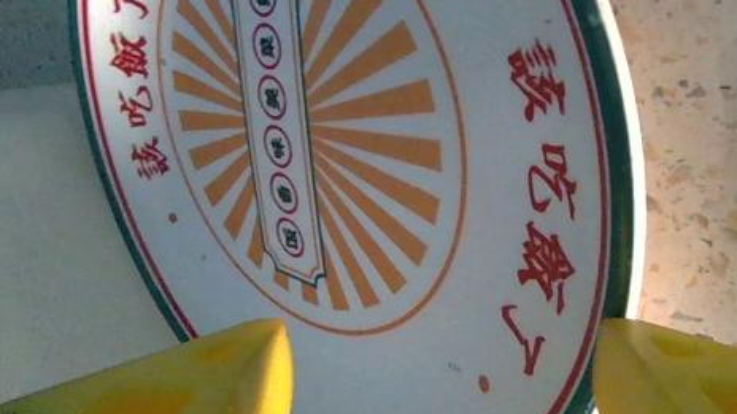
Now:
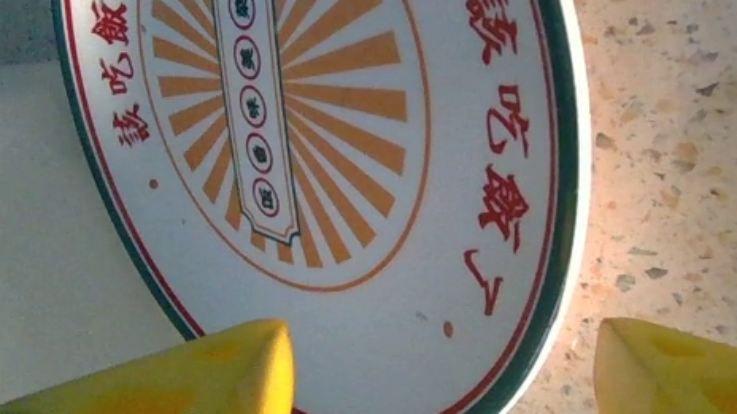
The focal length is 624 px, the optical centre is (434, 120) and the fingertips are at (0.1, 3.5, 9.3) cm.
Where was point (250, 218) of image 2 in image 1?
[273, 256]
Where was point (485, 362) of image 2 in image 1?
out of view
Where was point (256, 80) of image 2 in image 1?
[281, 120]
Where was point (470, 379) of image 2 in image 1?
out of view
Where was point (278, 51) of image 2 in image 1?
[305, 93]
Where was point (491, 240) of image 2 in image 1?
[532, 298]
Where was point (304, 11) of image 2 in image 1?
[333, 55]
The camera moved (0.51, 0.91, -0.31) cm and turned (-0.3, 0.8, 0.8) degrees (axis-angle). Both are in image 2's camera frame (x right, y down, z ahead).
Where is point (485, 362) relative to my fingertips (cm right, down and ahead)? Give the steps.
Match in image 1: out of view, so can't triangulate
Depth ≈ 12.2 cm
Right of the camera = (x - centre x) × depth / focal length = (485 - 434) × 12.2 / 624 = 1.0 cm
Down from the camera = (y - centre y) × depth / focal length = (362 - 120) × 12.2 / 624 = 4.7 cm
Offset = (right, down, depth) - fingertips = (1.0, 4.7, 12.2) - (0.1, 3.5, 9.3) = (0.9, 1.2, 2.9) cm
Between the fingers? no
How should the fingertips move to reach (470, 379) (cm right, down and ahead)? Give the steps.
Match in image 1: out of view, so can't triangulate
Depth ≈ 12.6 cm
Right of the camera = (x - centre x) × depth / focal length = (470 - 434) × 12.6 / 624 = 0.7 cm
Down from the camera = (y - centre y) × depth / focal length = (379 - 120) × 12.6 / 624 = 5.2 cm
Offset = (right, down, depth) - fingertips = (0.7, 5.2, 12.6) - (0.1, 3.5, 9.3) = (0.6, 1.7, 3.3) cm
Between the fingers? no
